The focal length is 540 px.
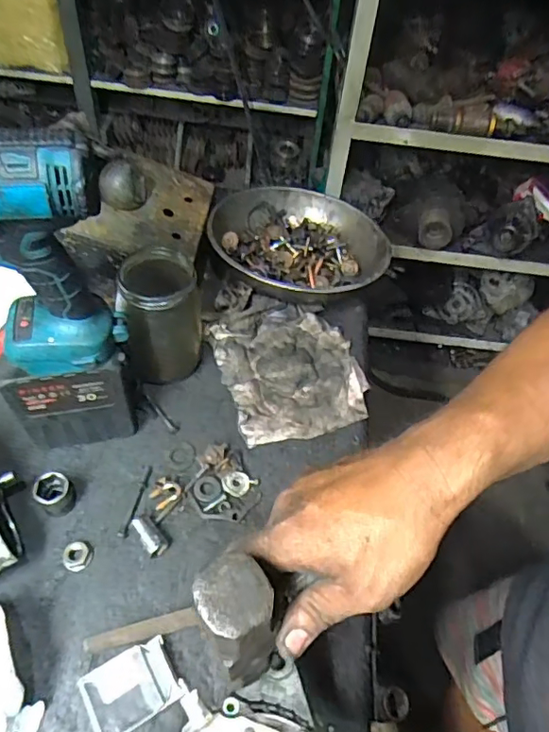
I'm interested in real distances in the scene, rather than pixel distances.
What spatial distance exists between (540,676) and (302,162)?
55.54 inches

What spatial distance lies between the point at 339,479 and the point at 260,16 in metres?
1.27

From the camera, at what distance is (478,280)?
1.66m

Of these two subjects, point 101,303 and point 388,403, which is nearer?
point 101,303

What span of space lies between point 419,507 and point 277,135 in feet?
4.67

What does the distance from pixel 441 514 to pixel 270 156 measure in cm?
138.9

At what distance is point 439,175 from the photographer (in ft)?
4.99

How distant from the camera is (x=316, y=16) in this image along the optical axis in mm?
1253

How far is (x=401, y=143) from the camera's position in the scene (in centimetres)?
122.8

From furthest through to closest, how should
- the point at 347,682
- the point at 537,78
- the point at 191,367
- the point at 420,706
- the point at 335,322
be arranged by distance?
the point at 537,78 > the point at 420,706 > the point at 335,322 > the point at 191,367 > the point at 347,682

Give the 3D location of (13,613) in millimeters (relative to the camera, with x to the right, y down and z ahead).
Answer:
(-229, 218, 481)

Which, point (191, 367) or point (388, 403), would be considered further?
point (388, 403)

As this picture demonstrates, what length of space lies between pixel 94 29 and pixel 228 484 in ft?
4.25

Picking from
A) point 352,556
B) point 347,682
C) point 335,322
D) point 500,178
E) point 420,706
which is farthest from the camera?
point 500,178

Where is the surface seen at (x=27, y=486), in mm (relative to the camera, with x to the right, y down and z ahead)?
(-249, 122, 551)

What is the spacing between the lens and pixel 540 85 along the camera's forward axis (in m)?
1.20

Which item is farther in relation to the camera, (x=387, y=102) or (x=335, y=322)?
(x=387, y=102)

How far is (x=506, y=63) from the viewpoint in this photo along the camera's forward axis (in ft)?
3.92

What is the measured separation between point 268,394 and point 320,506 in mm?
321

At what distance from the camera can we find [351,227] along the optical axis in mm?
813

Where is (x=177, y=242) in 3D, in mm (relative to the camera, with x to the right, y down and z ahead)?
(-121, -154, 672)

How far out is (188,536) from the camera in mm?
536

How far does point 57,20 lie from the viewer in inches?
50.80
